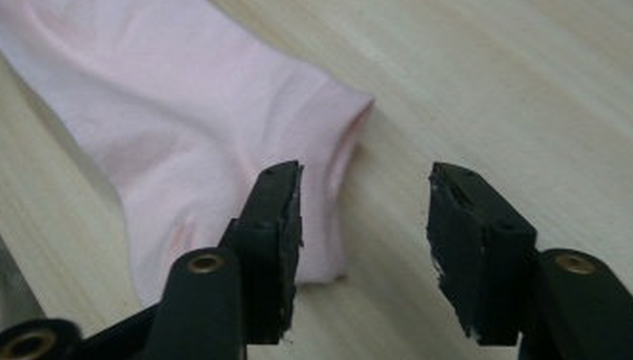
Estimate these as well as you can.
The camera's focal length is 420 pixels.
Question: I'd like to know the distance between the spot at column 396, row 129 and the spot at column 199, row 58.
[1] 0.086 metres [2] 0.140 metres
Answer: 1

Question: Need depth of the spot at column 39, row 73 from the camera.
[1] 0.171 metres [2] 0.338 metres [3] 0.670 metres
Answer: 1

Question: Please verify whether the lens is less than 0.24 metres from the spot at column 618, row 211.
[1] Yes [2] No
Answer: 1

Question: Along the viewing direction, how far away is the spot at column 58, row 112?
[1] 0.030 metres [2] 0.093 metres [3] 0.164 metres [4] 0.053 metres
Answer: 3

